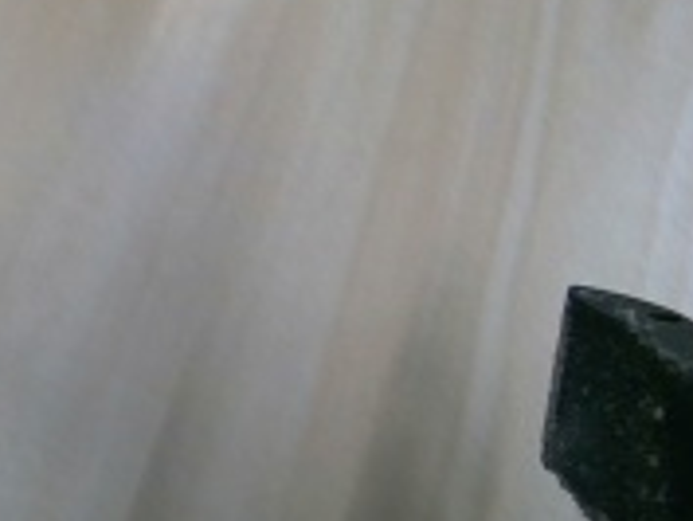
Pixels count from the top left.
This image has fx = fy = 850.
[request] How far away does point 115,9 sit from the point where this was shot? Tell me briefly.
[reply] 16.3 centimeters or so.
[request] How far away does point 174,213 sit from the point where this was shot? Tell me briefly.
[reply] 15.0 centimeters or so.
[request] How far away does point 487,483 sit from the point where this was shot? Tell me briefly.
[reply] 13.8 centimeters or so.
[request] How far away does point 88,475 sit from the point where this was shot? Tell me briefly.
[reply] 13.4 centimeters or so.
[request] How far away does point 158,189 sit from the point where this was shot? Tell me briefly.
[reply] 15.1 centimeters or so.
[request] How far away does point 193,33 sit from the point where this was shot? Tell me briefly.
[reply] 16.2 centimeters or so.
